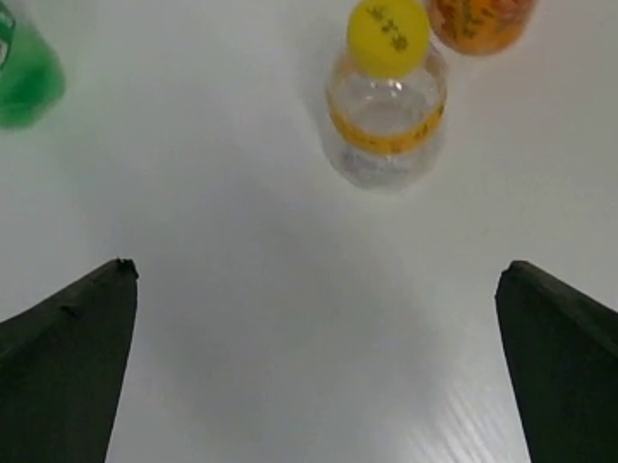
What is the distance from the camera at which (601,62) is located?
1.273ft

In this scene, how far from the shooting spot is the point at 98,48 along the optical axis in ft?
1.39

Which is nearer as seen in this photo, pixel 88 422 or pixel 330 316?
pixel 88 422

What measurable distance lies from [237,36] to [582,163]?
22.0 centimetres

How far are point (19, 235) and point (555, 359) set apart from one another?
1.191 feet

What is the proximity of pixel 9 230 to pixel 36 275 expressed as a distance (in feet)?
0.11

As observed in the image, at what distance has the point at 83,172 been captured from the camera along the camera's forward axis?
0.41m

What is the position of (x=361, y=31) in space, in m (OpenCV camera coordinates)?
(0.020, -0.077, 0.255)

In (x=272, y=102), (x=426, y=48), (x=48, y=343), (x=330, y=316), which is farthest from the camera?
(x=272, y=102)

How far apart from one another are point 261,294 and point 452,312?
0.11 m

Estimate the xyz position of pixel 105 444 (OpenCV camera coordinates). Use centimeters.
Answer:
(-3.9, 4.1, 13.4)

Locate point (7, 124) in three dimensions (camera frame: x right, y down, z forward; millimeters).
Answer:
(-181, -65, 405)

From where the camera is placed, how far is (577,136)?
0.38m

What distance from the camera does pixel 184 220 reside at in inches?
15.68

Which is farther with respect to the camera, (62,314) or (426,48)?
(426,48)

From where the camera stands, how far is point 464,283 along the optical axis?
0.38 meters

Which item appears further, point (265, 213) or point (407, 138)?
point (265, 213)

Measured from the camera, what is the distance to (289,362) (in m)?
0.38

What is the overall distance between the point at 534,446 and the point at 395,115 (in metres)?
0.19

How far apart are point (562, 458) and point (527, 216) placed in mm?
280

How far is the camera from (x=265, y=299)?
0.39 m

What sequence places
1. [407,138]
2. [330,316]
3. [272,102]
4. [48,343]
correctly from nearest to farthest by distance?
[48,343] → [407,138] → [330,316] → [272,102]

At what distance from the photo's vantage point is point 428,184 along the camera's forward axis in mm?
386
